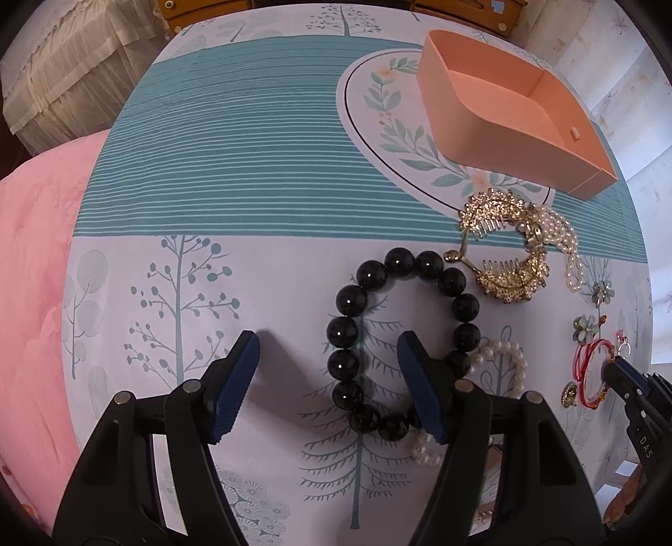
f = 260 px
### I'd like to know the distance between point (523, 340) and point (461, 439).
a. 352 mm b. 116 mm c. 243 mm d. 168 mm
b. 116 mm

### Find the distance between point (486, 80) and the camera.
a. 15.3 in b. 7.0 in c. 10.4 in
b. 7.0 in

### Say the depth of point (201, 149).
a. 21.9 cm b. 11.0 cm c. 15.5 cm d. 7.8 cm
c. 15.5 cm

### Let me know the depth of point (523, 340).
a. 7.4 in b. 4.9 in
b. 4.9 in

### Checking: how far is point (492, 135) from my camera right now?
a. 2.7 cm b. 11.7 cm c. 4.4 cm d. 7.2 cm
b. 11.7 cm

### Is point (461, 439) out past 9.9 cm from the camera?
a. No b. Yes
a. No

